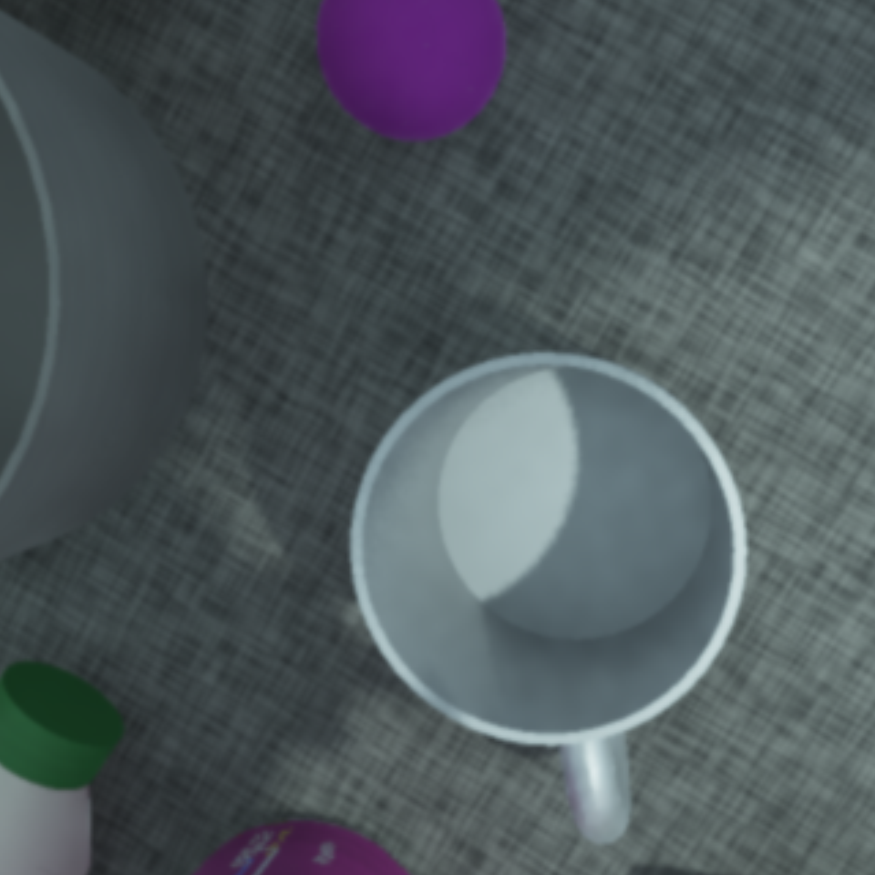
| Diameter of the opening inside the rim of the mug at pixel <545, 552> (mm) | 66 |
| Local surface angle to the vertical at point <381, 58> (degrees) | 67 |
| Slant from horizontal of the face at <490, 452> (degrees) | 0 |
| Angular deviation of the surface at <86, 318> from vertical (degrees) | 1 |
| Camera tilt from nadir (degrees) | 11 |
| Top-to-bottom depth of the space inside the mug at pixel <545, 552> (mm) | 71 |
